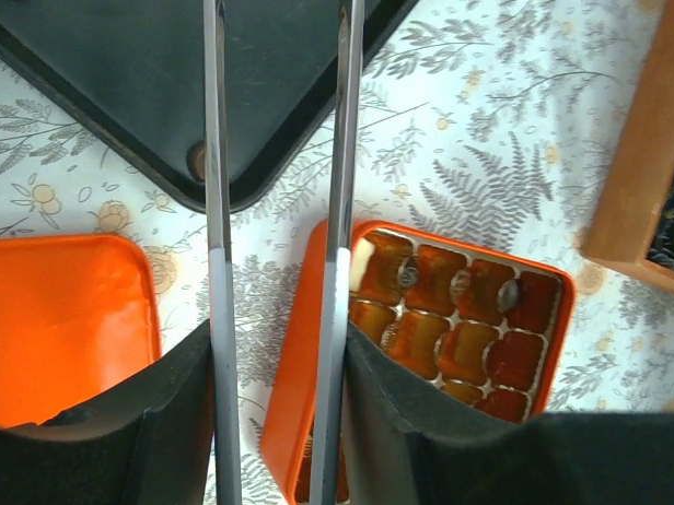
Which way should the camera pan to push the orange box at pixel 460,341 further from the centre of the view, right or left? Left
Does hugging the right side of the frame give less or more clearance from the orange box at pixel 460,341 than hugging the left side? Less
